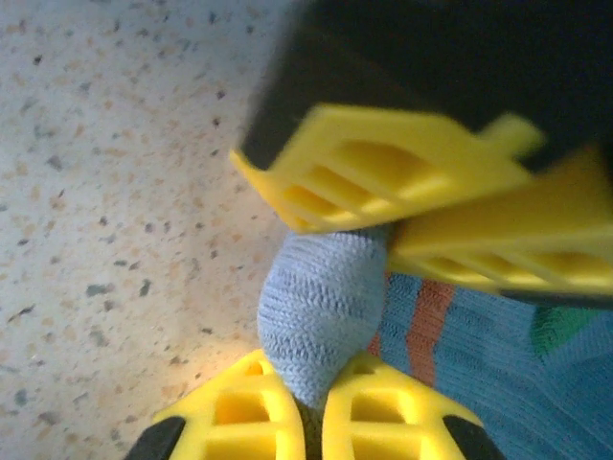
depth to the spot at pixel (85, 393) ... 3 inches
farther from camera (the spot at pixel (335, 61) vs the spot at pixel (415, 305)) ... the spot at pixel (415, 305)
the spot at pixel (341, 156)/the spot at pixel (303, 425) farther from lens ... the spot at pixel (303, 425)
